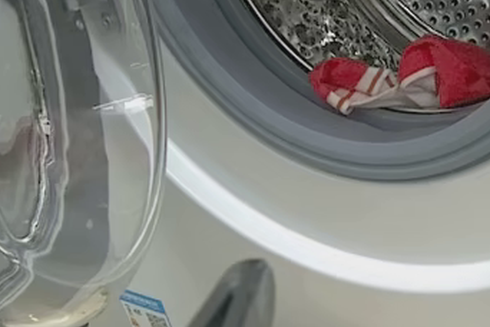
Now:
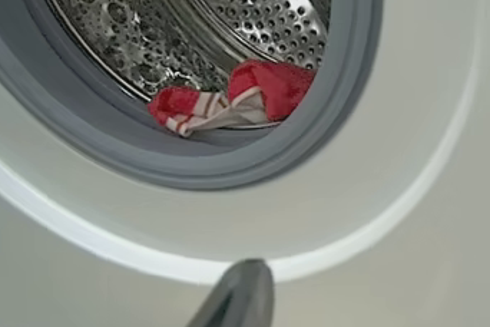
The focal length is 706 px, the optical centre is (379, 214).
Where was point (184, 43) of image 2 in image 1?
[343, 5]
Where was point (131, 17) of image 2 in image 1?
out of view
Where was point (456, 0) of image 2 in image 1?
out of view
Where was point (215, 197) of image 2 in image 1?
[375, 186]
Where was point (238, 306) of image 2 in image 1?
on the gripper
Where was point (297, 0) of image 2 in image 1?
out of view
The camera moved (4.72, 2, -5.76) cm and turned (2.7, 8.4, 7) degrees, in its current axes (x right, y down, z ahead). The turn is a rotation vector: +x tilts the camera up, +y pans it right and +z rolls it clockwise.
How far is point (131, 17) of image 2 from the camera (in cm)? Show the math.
In image 1: out of view, so can't triangulate
Depth ≈ 71.8 cm
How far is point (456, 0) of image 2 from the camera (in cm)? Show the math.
In image 1: out of view, so can't triangulate
Depth ≈ 37.4 cm
